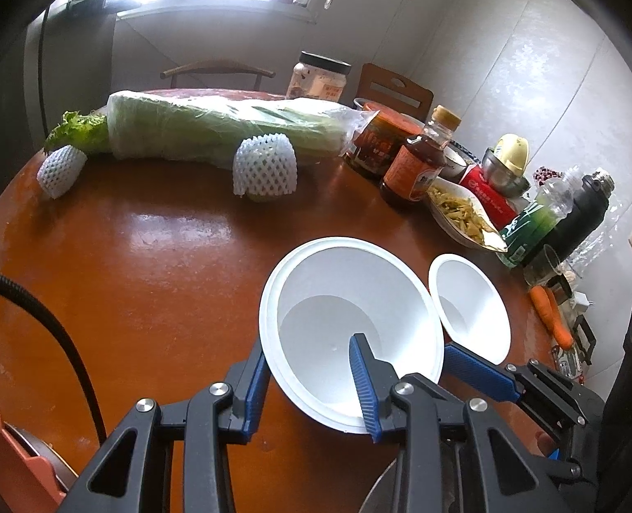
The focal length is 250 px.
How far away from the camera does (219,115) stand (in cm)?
20.9

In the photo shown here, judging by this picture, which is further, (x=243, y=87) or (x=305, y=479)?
(x=243, y=87)

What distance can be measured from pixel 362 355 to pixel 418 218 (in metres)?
0.29

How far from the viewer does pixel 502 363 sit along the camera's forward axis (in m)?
0.22

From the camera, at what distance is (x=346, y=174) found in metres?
0.34

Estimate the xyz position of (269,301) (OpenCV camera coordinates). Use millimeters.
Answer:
(-22, 21, 115)

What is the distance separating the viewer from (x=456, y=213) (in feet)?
1.14

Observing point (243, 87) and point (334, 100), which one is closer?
point (334, 100)

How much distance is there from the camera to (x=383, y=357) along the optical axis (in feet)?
0.52

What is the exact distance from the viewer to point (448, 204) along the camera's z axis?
1.195ft

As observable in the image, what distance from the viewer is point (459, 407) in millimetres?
66

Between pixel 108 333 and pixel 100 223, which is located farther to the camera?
pixel 100 223

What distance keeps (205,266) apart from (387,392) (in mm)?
163

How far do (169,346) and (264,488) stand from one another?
0.11m

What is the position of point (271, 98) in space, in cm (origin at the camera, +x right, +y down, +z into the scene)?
(-9.8, -35.4, 47.9)

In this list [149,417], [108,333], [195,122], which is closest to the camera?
[149,417]

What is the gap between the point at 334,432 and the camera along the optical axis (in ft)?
0.46

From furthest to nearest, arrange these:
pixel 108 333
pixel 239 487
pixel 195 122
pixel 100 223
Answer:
1. pixel 195 122
2. pixel 100 223
3. pixel 108 333
4. pixel 239 487

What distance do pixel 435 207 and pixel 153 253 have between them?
1.103 feet

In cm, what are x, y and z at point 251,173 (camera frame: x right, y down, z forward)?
(-5.7, -7.5, 21.3)

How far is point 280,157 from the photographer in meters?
0.22

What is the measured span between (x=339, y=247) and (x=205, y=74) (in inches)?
45.98

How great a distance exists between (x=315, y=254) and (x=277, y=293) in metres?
0.04
